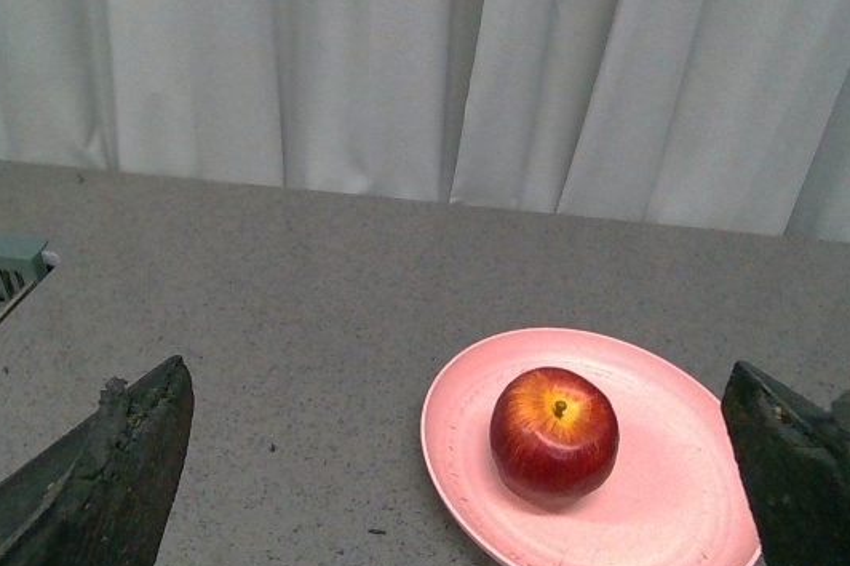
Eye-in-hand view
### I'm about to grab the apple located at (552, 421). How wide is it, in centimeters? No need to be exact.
Around 8 cm

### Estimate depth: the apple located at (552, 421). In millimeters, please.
Around 381 mm

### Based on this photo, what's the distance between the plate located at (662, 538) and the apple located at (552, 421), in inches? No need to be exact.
Around 4 in

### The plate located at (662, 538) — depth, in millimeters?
Around 393 mm

